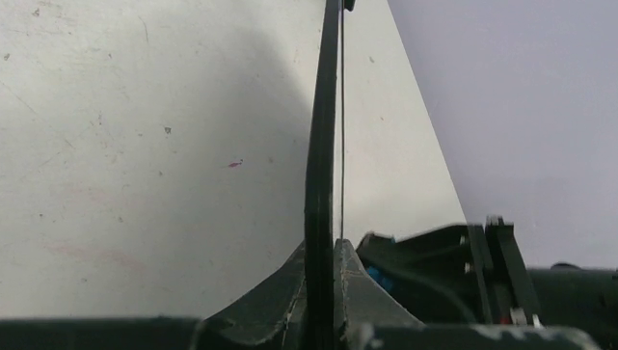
[INFO] distance camera to pixel column 227, row 98: 32.8 centimetres
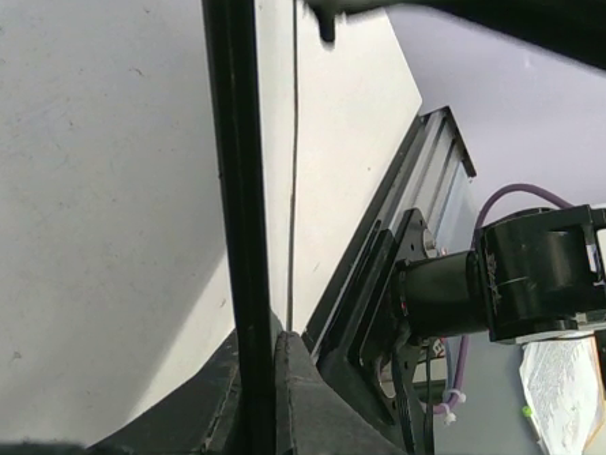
[INFO] distance camera to pixel column 405, row 151: 56.5 centimetres
